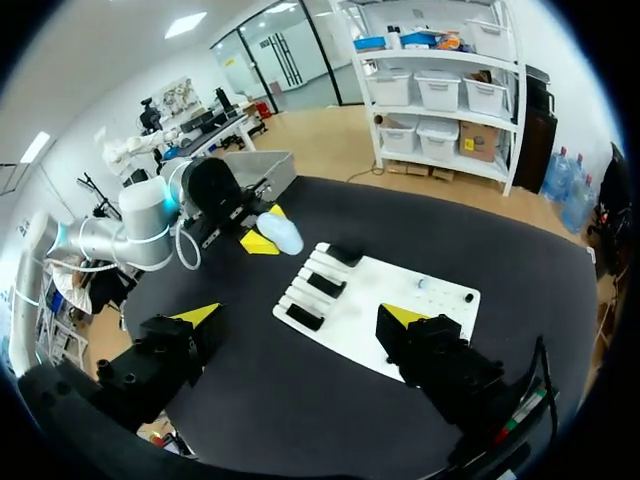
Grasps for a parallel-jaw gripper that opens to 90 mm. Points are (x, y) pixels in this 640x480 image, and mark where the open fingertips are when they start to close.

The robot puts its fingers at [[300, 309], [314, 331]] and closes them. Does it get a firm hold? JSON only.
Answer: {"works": false, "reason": "too_narrow"}

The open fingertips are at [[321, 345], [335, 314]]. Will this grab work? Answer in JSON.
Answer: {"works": false, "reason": "slips"}

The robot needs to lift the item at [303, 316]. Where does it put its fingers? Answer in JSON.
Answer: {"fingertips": [[299, 332], [314, 308]]}

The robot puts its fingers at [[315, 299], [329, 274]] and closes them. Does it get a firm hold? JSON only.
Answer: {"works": true}

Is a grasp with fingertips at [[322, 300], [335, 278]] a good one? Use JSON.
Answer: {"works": true}

